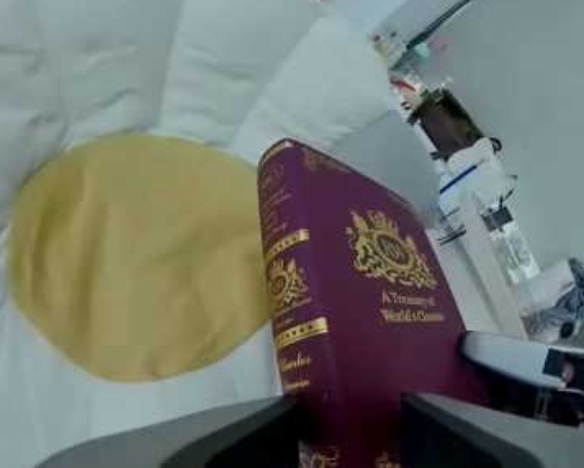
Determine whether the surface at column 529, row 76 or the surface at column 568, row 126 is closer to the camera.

The surface at column 568, row 126.

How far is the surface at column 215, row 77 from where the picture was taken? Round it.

41 centimeters.

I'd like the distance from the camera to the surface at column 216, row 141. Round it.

46 centimeters.

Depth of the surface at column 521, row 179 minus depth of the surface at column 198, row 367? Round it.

52 centimeters.

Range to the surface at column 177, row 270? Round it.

28 centimeters.

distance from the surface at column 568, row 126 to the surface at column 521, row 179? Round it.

31 centimeters.

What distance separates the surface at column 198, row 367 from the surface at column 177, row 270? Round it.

11 centimeters.

